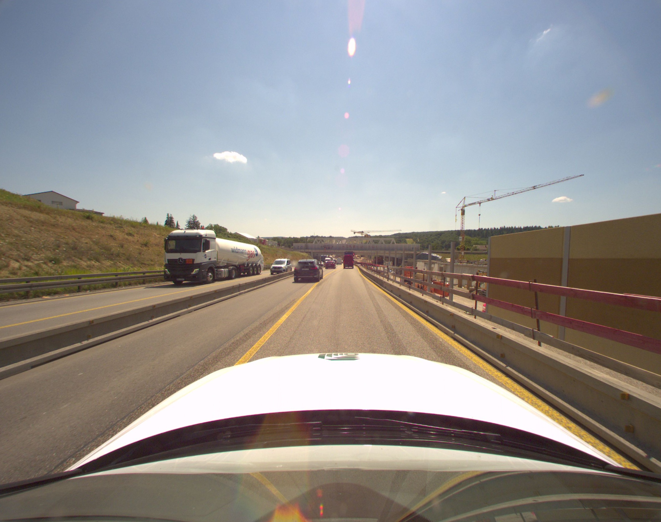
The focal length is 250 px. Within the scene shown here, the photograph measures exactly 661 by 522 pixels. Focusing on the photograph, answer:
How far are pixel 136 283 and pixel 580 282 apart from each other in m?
22.6

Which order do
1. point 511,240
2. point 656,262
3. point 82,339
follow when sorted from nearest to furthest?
point 82,339
point 656,262
point 511,240

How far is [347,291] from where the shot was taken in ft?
39.7

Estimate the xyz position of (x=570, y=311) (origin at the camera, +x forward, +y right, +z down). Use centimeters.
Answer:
(955, 909, 196)

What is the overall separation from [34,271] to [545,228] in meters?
26.5

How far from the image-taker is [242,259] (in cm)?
2324

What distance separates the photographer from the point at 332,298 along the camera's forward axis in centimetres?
993

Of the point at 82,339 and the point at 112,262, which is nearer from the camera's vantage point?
the point at 82,339

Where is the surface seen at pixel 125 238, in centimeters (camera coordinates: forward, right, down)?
(2503, -2124, -211)

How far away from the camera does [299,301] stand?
360 inches

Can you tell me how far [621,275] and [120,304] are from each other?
1690 cm

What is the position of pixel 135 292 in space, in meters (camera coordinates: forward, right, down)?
(12.62, -10.17, 1.66)

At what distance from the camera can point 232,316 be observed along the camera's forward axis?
6748 millimetres

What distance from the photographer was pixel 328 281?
696 inches

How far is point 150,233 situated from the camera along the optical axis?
3007cm

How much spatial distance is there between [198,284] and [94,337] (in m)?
13.0

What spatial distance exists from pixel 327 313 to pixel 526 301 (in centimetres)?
1044

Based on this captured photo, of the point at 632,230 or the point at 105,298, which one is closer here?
the point at 632,230

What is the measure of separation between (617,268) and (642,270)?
673 mm

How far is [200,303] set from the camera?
8.14 metres

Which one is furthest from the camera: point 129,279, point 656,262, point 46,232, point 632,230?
point 46,232

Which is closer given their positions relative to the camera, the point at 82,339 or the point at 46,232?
the point at 82,339

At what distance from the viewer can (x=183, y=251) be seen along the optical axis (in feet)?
52.4
